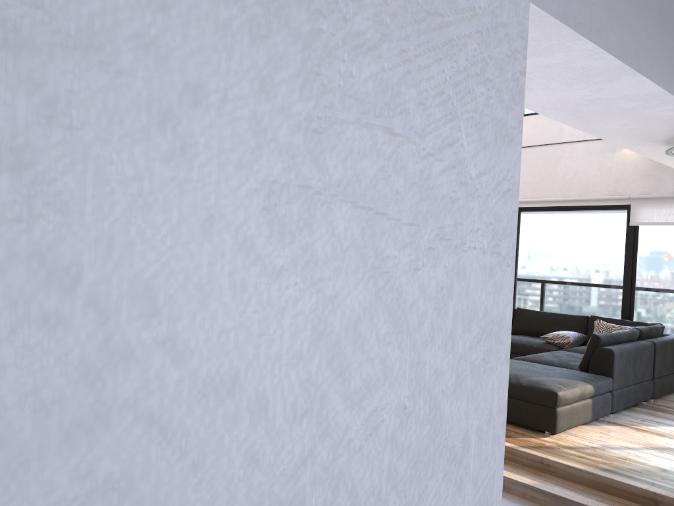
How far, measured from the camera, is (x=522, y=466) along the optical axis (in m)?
3.98

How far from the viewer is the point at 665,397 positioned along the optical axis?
588cm

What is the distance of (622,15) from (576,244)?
5853 mm

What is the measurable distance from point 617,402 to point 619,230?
286cm

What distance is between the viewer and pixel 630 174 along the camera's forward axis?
7.04 metres

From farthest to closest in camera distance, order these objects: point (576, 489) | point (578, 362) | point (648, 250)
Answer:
point (648, 250) → point (578, 362) → point (576, 489)

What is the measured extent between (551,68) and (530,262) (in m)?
6.10

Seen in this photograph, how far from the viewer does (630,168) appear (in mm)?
7036

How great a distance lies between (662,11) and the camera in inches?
95.2

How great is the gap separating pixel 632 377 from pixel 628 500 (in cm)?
208

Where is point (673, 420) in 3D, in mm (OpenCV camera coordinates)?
(2896, 1358, 5021)

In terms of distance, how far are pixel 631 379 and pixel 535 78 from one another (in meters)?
3.86

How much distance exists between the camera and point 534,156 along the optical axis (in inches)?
313

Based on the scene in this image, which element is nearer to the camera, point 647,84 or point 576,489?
point 647,84

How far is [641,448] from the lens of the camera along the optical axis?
4.19 metres

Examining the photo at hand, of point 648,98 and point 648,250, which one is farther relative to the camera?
point 648,250

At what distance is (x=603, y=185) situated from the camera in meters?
7.27

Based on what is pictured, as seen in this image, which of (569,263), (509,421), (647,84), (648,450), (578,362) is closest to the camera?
(647,84)

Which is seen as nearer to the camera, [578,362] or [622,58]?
[622,58]

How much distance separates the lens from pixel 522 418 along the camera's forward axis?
4502mm

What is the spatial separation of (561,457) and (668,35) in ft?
8.78

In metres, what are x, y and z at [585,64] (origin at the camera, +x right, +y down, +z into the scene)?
(0.94, -0.75, 2.21)

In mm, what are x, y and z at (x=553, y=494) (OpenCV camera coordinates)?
(1314, 1407, 3537)
